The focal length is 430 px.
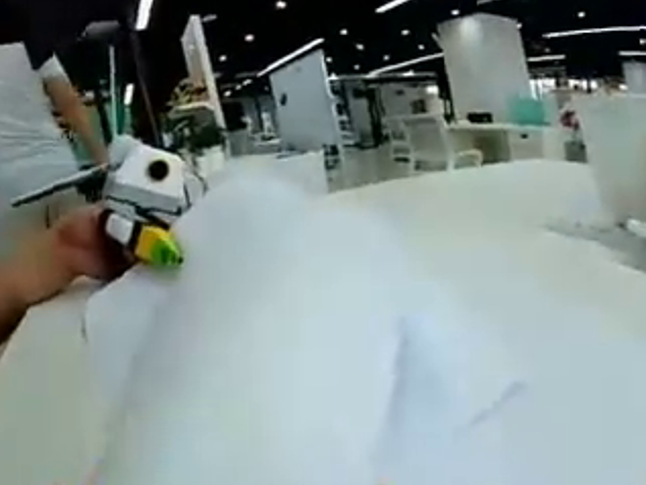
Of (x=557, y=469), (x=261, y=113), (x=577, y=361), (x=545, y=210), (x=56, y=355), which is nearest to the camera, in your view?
(x=557, y=469)

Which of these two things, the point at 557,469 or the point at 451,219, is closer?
the point at 557,469

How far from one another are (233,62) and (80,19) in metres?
4.948

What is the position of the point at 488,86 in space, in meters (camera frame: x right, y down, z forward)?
(2.394, -2.194, 5.441)

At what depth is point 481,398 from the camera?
0.185 meters

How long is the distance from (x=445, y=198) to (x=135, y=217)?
0.444 meters

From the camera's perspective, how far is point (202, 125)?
10.950 feet

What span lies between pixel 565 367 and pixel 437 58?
6.626 m

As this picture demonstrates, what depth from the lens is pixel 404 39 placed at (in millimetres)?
5847

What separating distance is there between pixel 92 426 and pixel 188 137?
336.9cm

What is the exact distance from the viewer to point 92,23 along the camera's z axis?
2.731ft

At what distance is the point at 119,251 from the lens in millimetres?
419

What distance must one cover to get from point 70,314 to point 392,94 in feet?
20.116

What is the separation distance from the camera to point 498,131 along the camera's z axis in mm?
3497

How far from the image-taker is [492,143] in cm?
357.9

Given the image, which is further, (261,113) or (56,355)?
(261,113)

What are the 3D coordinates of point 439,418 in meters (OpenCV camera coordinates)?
(0.055, 0.075, 0.176)

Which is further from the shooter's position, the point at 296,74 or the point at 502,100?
the point at 502,100

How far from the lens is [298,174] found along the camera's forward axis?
2185 mm

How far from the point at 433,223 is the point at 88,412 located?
16.57 inches

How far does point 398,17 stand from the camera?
5.710 meters

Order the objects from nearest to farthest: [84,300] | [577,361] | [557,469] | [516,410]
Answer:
[557,469] < [516,410] < [577,361] < [84,300]

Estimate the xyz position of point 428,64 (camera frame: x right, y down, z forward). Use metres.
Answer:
(1.698, -2.666, 5.943)
